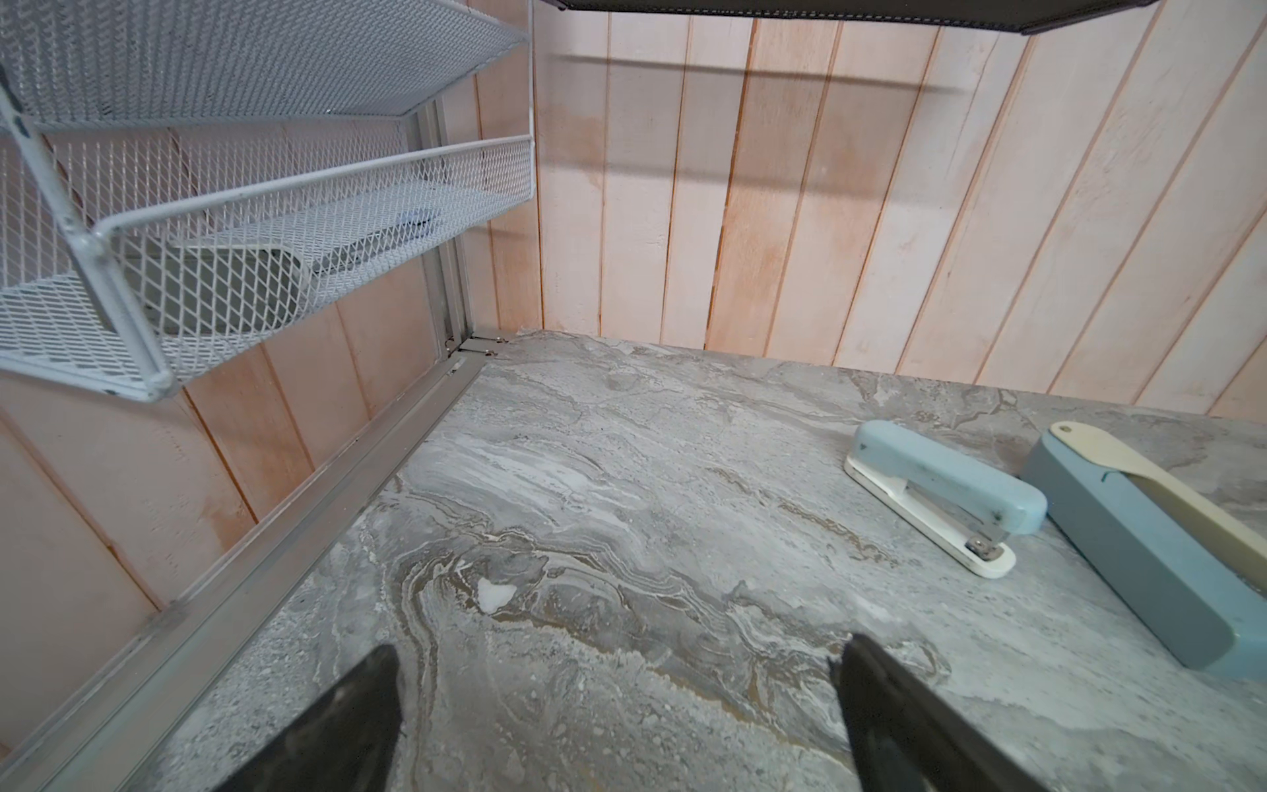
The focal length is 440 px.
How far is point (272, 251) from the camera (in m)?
0.166
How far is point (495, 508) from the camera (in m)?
0.280
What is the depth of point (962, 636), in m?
0.222
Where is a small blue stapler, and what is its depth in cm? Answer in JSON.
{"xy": [945, 493], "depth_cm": 25.9}
